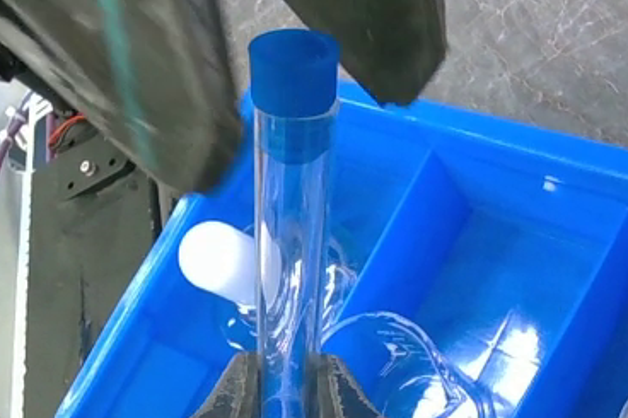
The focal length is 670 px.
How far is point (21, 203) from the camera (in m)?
0.523
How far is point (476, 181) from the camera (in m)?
0.280
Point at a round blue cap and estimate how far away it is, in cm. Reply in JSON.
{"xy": [292, 62], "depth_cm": 9.1}
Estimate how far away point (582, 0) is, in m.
0.336
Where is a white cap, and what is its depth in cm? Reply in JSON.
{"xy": [217, 260], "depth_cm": 25.6}
